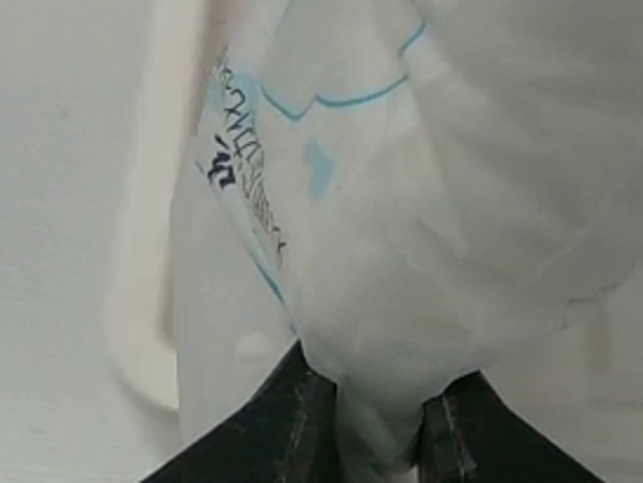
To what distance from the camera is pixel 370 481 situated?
129 mm

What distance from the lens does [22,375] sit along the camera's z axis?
1.607 ft

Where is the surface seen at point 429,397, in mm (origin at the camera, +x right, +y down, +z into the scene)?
(13, 19, 115)

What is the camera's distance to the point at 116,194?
530mm

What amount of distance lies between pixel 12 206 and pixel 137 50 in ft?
0.393

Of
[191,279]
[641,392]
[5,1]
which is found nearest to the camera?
[191,279]

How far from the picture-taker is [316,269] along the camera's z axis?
0.114 meters

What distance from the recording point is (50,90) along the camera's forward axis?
546 millimetres

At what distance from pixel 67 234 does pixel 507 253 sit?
0.445m

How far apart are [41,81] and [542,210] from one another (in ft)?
1.622

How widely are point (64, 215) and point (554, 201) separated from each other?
17.93 inches

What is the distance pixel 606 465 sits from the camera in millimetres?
263

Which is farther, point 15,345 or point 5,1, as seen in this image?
point 5,1

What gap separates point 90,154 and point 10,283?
3.36 inches

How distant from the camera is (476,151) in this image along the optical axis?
9.7 cm

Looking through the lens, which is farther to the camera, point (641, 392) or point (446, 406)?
point (641, 392)

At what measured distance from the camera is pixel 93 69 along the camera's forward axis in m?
0.554

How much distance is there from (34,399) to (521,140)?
0.436 meters

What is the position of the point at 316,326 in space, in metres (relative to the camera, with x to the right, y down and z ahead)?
(0.000, 0.010, 0.115)

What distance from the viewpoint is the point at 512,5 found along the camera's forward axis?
87 millimetres

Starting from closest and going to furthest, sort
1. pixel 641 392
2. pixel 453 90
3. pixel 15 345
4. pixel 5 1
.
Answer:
pixel 453 90
pixel 641 392
pixel 15 345
pixel 5 1

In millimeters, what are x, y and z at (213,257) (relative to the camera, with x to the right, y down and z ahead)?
(-17, 3, 152)

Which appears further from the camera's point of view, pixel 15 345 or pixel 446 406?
pixel 15 345
